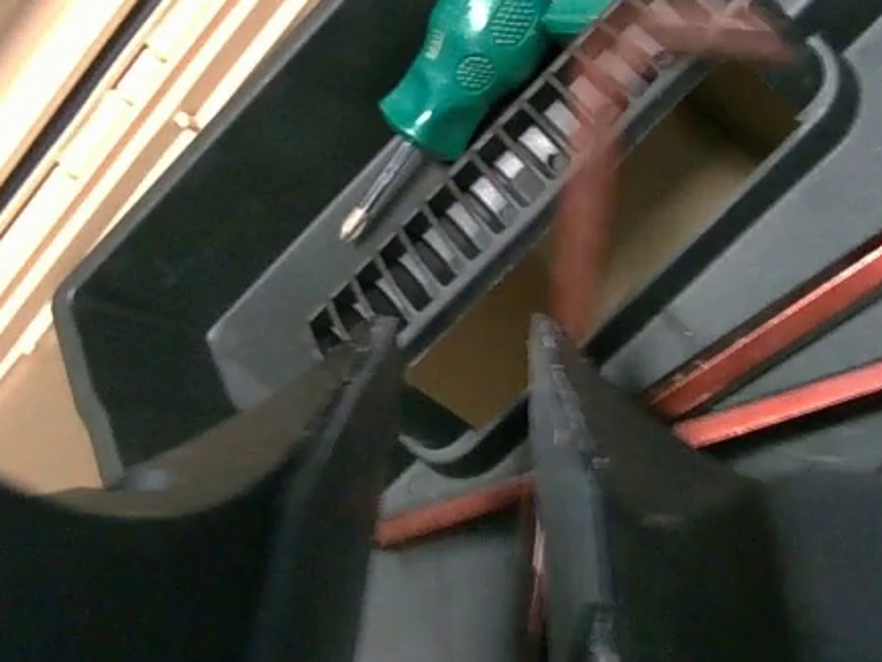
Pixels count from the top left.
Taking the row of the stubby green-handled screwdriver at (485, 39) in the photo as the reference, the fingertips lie below it.
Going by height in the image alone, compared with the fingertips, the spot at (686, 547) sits lower.
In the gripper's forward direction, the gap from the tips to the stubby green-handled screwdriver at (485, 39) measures 10.4cm.
